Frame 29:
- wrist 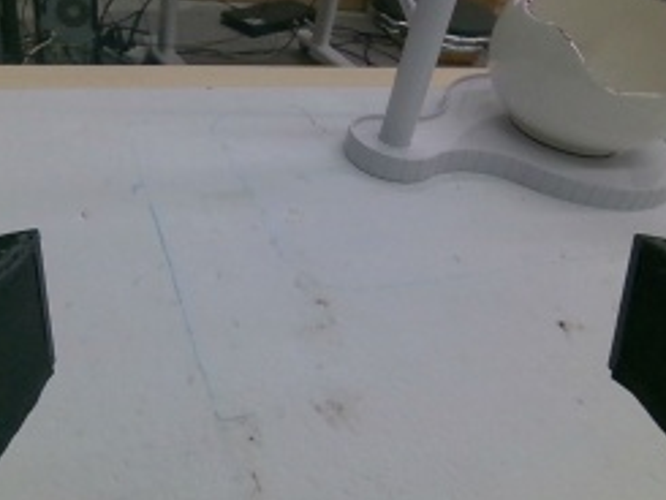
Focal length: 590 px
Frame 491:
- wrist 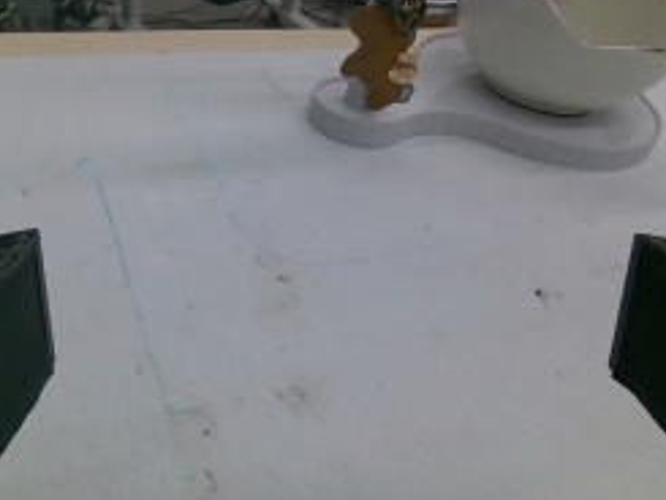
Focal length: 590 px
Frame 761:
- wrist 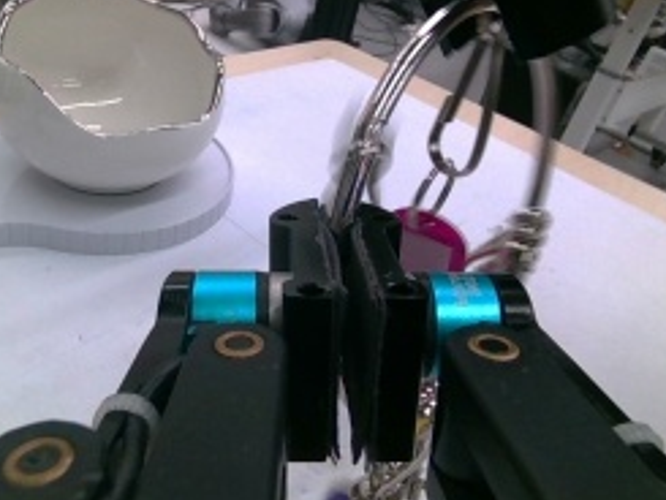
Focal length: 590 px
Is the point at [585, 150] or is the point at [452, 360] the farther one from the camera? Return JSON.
{"answer": "point at [585, 150]"}
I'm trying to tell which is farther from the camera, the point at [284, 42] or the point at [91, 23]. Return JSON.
{"answer": "point at [284, 42]"}
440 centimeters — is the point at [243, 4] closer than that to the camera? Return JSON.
{"answer": true}
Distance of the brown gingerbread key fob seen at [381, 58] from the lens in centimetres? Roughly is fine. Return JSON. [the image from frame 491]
{"answer_cm": 31}
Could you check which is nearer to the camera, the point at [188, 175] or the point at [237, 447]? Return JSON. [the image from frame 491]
{"answer": "point at [237, 447]"}
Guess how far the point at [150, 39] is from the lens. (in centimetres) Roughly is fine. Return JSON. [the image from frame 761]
{"answer_cm": 36}
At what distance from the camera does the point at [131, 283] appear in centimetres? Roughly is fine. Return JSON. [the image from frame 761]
{"answer_cm": 31}
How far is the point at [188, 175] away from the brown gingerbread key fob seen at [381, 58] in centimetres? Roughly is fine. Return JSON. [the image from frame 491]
{"answer_cm": 12}
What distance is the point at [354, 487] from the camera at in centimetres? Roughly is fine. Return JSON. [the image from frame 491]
{"answer_cm": 19}
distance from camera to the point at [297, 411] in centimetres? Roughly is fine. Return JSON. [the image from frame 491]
{"answer_cm": 20}
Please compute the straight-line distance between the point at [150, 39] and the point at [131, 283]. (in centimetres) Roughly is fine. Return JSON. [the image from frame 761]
{"answer_cm": 16}
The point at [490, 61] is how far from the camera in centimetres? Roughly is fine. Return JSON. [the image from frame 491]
{"answer_cm": 37}
